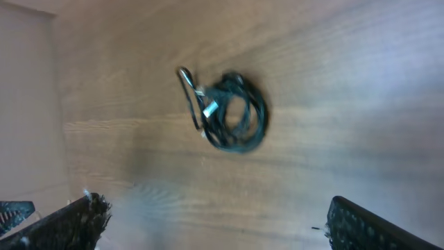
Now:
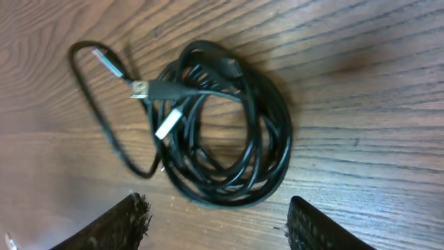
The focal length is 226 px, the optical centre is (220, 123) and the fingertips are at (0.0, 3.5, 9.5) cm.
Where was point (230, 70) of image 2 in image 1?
[241, 84]
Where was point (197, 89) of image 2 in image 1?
[226, 91]
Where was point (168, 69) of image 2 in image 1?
[214, 82]
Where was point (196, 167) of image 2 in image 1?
[220, 129]
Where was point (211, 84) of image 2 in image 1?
[232, 89]
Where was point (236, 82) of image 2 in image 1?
[242, 87]
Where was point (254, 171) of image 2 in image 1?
[244, 127]
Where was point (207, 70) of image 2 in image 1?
[231, 83]
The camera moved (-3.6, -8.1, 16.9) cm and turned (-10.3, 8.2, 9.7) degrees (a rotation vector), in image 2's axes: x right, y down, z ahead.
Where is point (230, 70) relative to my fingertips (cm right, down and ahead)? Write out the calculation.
Same point in image 1: (241, 84)
Lens distortion: small
With the camera's turn undone = (241, 84) rotated by (10.3, -8.2, -9.7) degrees = (198, 40)
Disparity in x = 198 - 230 = -32 px
Pixels from centre = 198 - 220 = -22 px
Depth = (focal length × move right - pixels from centre × move ahead) / disparity = (226 × (-3.6) - (-22) × 16.9) / (-32) = (-813.6 - (-371.8)) / (-32) = -441.8 / (-32) = 13.8 cm
Right of the camera = (x - centre x) × depth / focal length = (230 - 220) × 13.8 / 226 = 0.6 cm
Down from the camera = (y - centre y) × depth / focal length = (70 - 123) × 13.8 / 226 = -3.2 cm
From the fingertips = (right, down, depth) - fingertips = (0.6, -3.2, 13.8) - (0.0, 3.5, 9.5) = (0.6, -6.7, 4.3) cm
If I closed now, would that point be between the fingertips? no
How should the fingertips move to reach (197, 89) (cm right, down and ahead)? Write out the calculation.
Same point in image 1: (226, 91)
Lens distortion: small
With the camera's turn undone = (226, 91) rotated by (10.3, -8.2, -9.7) degrees = (184, 50)
Disparity in y = 50 - 89 = -39 px
Pixels from centre = 50 - 123 = -73 px
Depth = (focal length × move down - pixels from centre × move ahead) / disparity = (226 × (-8.1) - (-73) × 16.9) / (-39) = (-1830.6 - (-1233.7)) / (-39) = -596.9 / (-39) = 15.3 cm
Right of the camera = (x - centre x) × depth / focal length = (197 - 220) × 15.3 / 226 = -1.6 cm
Down from the camera = (y - centre y) × depth / focal length = (89 - 123) × 15.3 / 226 = -2.3 cm
From the fingertips = (right, down, depth) - fingertips = (-1.6, -2.3, 15.3) - (0.0, 3.5, 9.5) = (-1.6, -5.8, 5.8) cm
If I closed now, would that point be between the fingertips? no
